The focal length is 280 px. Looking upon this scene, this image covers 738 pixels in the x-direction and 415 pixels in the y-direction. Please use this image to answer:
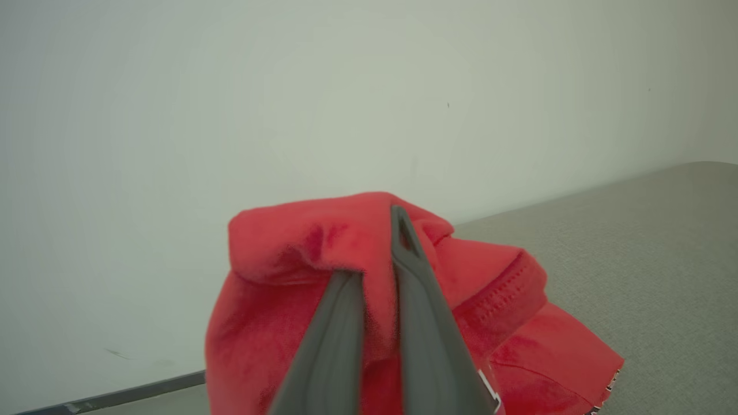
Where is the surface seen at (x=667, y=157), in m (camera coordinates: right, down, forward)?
(0.673, -0.103, 0.617)

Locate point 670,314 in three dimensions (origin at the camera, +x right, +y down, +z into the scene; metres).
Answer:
(0.362, 0.133, 0.325)

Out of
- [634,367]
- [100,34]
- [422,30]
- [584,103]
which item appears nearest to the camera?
[634,367]

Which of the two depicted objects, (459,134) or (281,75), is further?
(459,134)

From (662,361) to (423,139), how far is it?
42.7cm

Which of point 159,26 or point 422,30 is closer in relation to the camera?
point 159,26

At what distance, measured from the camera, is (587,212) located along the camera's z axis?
50.0cm

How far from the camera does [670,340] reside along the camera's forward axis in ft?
0.98

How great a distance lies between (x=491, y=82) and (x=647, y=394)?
47.2cm

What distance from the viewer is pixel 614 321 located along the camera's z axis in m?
0.33

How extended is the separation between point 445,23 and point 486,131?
203mm

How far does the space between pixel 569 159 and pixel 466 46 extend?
33.6 cm

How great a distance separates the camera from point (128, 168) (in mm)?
384

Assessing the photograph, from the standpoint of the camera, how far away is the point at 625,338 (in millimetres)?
311

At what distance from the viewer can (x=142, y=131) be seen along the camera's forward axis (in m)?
0.38

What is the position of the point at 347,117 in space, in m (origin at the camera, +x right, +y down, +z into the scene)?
(-0.032, -0.139, 0.465)

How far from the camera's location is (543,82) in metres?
0.52

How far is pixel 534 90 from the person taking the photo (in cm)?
52.4

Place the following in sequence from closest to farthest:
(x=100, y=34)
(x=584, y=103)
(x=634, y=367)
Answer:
(x=634, y=367)
(x=100, y=34)
(x=584, y=103)

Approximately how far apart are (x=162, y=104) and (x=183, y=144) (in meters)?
0.06

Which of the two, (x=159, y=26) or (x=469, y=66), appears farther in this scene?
(x=469, y=66)

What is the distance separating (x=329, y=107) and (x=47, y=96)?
0.34 m

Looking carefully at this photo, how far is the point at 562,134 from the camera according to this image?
22.53 inches
